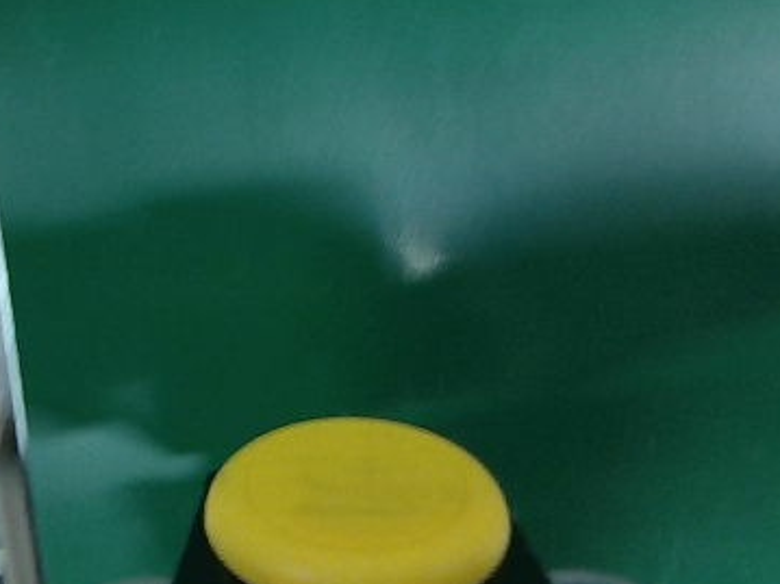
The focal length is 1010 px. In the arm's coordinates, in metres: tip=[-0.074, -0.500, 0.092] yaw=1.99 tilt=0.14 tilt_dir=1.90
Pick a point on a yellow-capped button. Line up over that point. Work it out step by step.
Yellow-capped button: at (357, 515)
Going straight down, the gripper lands at: (342, 529)
Offset right in the image ~ -0.002 m
Offset up in the image ~ 0.013 m
Image right, in the arm's axes = (cos(yaw), sin(yaw)) = (cos(1.99), sin(1.99)) = (-0.407, 0.913)
Image up, in the arm's axes = (-sin(yaw), cos(yaw)) = (-0.913, -0.407)
Move = offset right * image right + offset up * image up = -0.002 * (-0.407, 0.913) + 0.013 * (-0.913, -0.407) = (-0.011, -0.007) m
Goal = tip + move = (-0.074, -0.500) + (-0.011, -0.007) = (-0.085, -0.507) m
Distance to move = sqrt((-0.011)**2 + (-0.007)**2) = 0.013 m
Lined up already (within 0.02 m)? 0.013 < 0.02, so yes
